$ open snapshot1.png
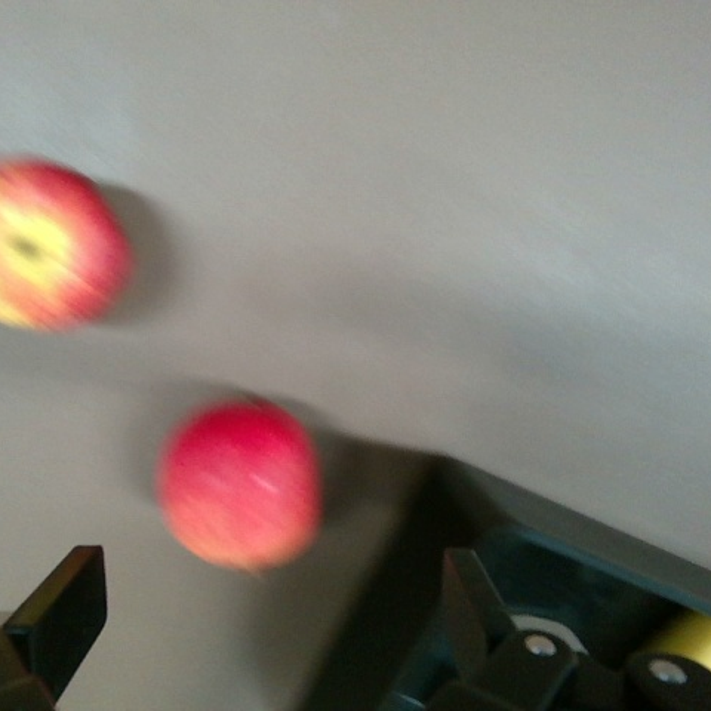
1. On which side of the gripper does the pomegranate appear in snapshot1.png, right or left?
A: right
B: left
B
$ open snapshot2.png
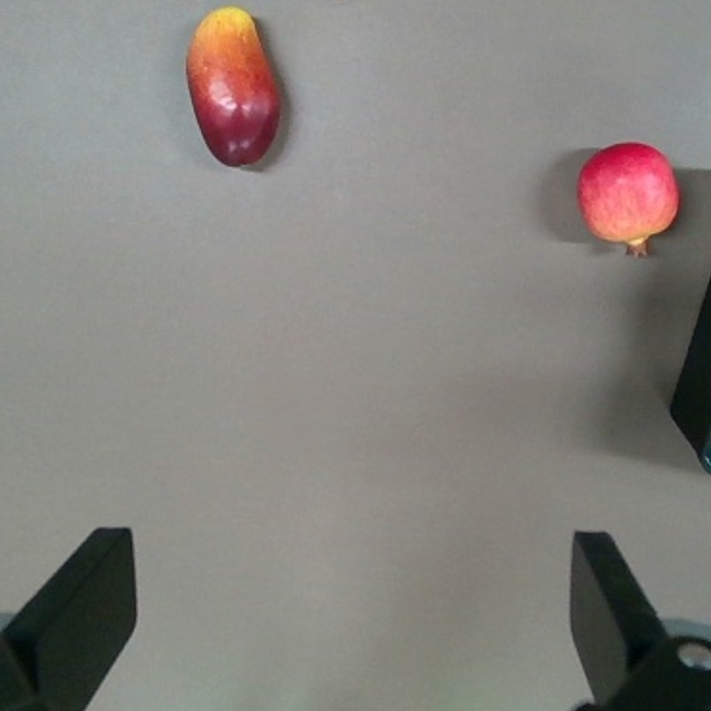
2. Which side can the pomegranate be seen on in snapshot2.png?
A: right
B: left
A
